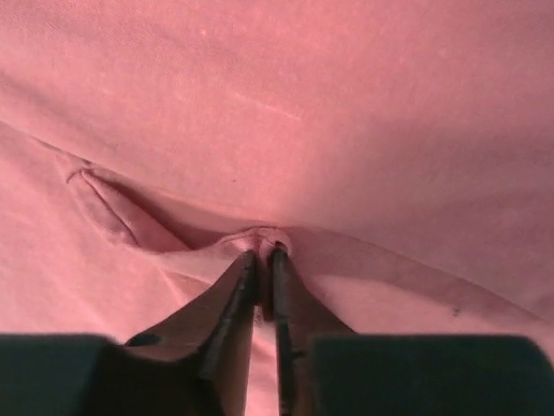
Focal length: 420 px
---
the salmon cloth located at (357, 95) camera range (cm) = 12.4
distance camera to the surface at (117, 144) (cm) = 15.5
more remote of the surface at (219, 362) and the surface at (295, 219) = surface at (295, 219)
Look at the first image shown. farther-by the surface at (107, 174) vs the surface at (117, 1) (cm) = 3.1
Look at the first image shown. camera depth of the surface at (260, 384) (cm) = 19.4
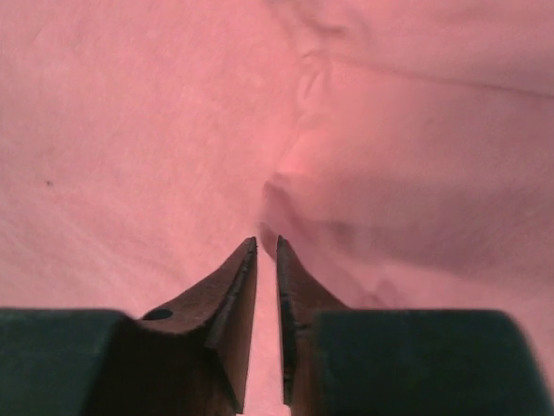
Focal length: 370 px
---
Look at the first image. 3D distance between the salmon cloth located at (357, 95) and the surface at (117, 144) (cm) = 8.9
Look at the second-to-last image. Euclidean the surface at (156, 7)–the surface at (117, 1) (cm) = 1.4
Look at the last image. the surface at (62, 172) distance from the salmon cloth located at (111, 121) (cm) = 4.8
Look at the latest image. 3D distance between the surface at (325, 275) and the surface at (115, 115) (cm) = 13.9
